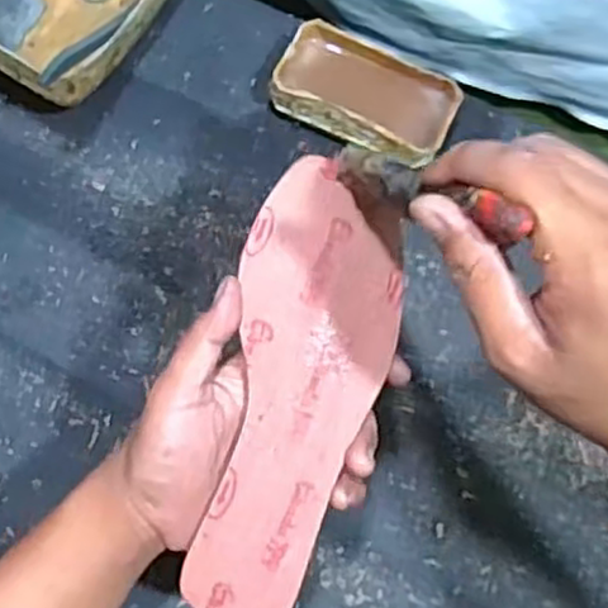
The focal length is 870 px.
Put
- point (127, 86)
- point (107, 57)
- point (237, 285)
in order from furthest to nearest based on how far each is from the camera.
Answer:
point (127, 86) > point (107, 57) > point (237, 285)

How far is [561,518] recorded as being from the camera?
61.2 cm

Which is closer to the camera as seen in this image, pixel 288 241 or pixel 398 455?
pixel 288 241

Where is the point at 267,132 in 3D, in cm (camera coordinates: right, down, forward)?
(-2.7, -13.0, 65.2)

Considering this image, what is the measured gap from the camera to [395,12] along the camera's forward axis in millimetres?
870

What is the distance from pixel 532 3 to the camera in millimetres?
775

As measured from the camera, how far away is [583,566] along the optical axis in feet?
1.973

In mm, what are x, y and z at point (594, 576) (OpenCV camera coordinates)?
(174, 164, 601)

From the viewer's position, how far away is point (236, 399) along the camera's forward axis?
1.497 ft

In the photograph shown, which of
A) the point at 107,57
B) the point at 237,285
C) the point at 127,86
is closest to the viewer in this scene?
the point at 237,285

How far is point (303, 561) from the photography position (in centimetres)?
46.4

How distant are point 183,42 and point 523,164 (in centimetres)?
40.6

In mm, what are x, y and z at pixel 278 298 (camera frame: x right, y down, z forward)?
(-14, -4, 452)

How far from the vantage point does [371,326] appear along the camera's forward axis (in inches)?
18.23

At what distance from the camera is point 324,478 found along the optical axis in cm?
46.0

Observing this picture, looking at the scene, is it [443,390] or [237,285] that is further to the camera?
[443,390]

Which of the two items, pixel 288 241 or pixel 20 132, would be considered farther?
pixel 20 132

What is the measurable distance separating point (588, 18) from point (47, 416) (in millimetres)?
566

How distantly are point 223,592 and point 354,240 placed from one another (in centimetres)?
19.1

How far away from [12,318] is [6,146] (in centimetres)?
14.4

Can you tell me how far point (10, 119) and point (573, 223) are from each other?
48.6cm

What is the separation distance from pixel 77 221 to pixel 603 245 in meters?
0.418

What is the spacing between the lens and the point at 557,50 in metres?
0.839
